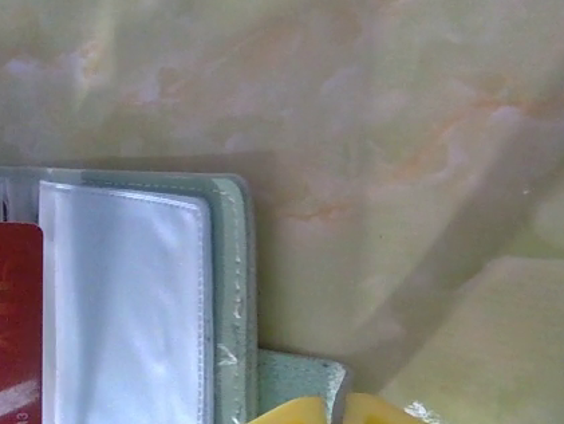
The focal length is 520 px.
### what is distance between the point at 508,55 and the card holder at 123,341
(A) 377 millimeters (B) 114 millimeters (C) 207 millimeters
(B) 114 millimeters

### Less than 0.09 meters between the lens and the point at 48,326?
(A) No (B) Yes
(A) No

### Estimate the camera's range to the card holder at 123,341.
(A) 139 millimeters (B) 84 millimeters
(A) 139 millimeters

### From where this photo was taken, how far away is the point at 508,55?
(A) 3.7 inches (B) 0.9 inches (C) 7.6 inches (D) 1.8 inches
(A) 3.7 inches

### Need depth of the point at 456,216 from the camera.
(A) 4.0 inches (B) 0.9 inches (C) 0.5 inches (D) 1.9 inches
(A) 4.0 inches

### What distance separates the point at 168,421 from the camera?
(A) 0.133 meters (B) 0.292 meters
(A) 0.133 meters

